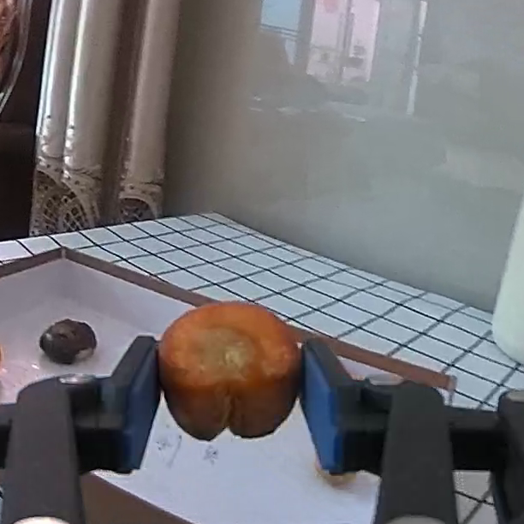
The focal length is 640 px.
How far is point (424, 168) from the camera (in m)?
0.70
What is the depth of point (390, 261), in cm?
73.3
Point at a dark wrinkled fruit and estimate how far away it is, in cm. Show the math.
Pixel: (68, 340)
Edges: (44, 353), (92, 329)
Size in pixels = sqrt((92 - 44)^2 + (353 - 329)^2) = 54 px
Actual size: about 3.8 cm
Depth = focal length * actual size / size in pixels = 640 * 3.8 / 54 = 45.0 cm
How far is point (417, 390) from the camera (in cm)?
9.5
